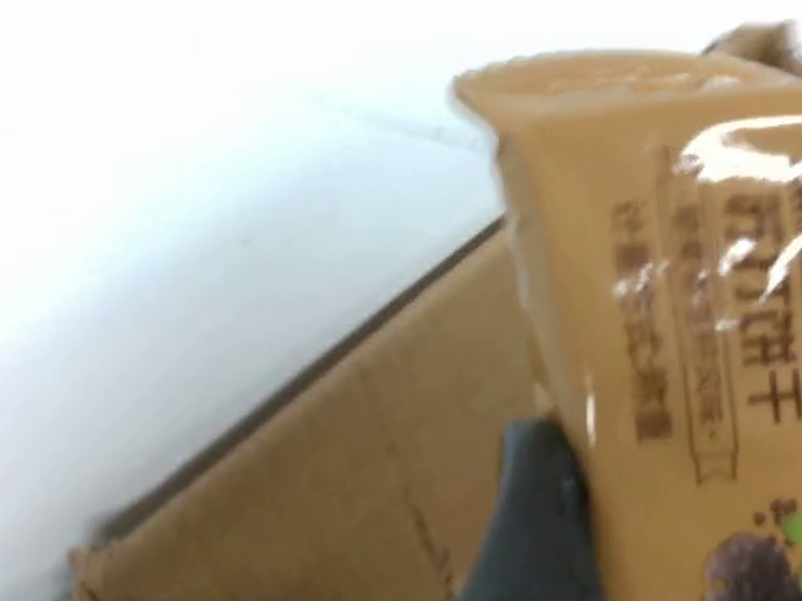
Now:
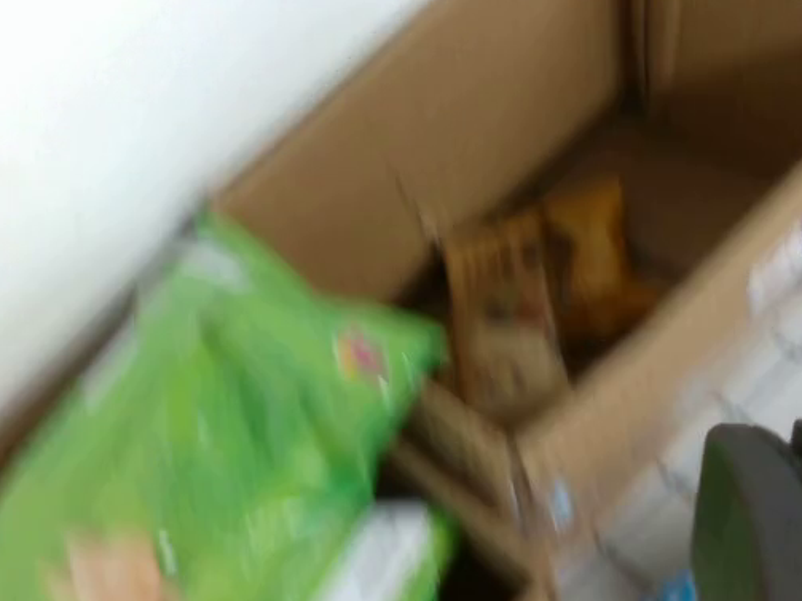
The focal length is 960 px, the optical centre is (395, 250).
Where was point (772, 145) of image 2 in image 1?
out of view
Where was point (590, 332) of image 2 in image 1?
out of view
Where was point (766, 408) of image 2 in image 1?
out of view
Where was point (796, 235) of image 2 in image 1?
out of view
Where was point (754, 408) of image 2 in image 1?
out of view
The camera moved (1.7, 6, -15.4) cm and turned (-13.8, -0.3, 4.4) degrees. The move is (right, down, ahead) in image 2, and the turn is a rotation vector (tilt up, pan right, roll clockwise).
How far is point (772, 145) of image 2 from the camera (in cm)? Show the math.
Match in image 1: out of view, so can't triangulate
Depth by eye ≈ 51.8 cm
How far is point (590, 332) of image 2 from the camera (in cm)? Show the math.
Match in image 1: out of view, so can't triangulate
Depth by eye ≈ 50.6 cm
